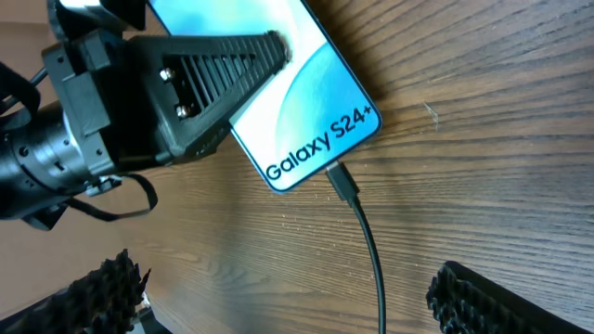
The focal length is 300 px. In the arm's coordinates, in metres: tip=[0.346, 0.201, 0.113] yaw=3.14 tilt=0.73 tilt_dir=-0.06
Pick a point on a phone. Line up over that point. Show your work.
Phone: pixel (310, 117)
Going straight down, the gripper lands at: (431, 166)
Error right in the picture ≈ -0.052 m
Error up in the picture ≈ 0.031 m
Picture right, in the arm's axes = (cos(yaw), sin(yaw)) = (cos(3.14), sin(3.14)) = (-1.000, 0.002)
Picture up, in the arm's axes = (-sin(yaw), cos(yaw)) = (-0.002, -1.000)
Move = error right × picture right + error up × picture up = -0.052 × (-1.000, 0.002) + 0.031 × (-0.002, -1.000) = (0.052, -0.031) m
Goal = tip + move = (0.346, 0.201) + (0.052, -0.031) = (0.398, 0.170) m
Distance to move = √(0.052² + (-0.031)²) = 0.061 m
Lined up to begin with (within 0.02 m)? 0.061 ≥ 0.02, so no
